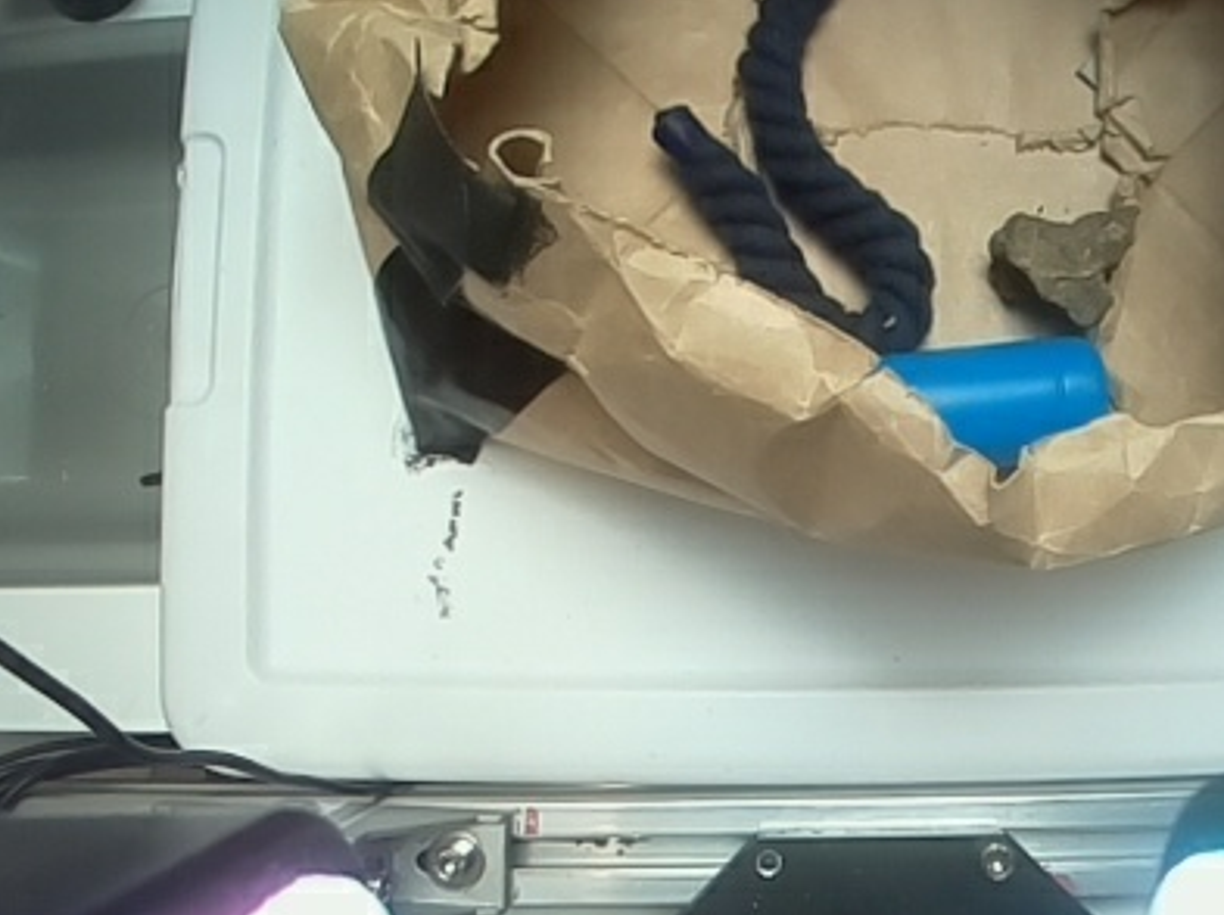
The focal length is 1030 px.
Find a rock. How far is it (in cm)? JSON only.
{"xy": [1057, 262], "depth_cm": 28.5}
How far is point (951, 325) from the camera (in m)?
0.294
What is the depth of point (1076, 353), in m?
0.272
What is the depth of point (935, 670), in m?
0.278
